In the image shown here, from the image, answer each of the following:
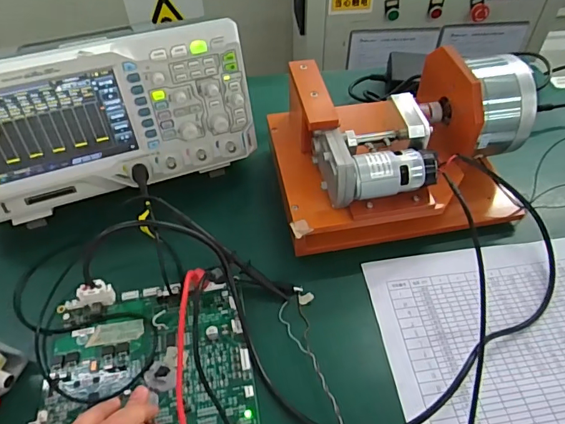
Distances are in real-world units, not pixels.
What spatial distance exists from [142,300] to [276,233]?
159 millimetres

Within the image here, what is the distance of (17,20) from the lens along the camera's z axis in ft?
4.124

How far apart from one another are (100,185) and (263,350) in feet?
0.818

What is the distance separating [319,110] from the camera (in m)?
0.449

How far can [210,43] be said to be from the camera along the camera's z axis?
1.476ft

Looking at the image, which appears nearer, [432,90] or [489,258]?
[489,258]

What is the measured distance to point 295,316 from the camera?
0.439 m

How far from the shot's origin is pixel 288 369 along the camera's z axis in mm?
398

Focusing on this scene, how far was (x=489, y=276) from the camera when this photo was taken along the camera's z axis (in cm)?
46.4

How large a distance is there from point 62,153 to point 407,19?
82.9cm

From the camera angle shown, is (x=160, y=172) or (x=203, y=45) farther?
(x=160, y=172)

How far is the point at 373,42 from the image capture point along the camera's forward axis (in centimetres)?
104.8

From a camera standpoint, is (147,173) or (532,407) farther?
(147,173)

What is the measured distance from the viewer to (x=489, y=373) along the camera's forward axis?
0.396 meters

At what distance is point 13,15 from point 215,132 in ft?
3.595

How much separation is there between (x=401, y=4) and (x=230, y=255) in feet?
2.564

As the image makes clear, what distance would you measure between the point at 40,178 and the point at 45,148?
0.033m

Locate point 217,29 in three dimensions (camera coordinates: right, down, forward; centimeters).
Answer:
(-6.6, -18.6, 45.3)

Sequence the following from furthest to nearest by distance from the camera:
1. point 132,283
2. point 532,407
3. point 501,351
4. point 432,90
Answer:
point 432,90
point 132,283
point 501,351
point 532,407

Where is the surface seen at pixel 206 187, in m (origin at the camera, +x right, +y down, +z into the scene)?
(-0.092, -0.031, 0.550)

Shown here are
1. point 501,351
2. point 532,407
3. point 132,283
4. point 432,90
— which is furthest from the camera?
point 432,90

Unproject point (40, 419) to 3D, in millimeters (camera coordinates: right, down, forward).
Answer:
(-197, 168, 378)

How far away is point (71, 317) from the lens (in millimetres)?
439
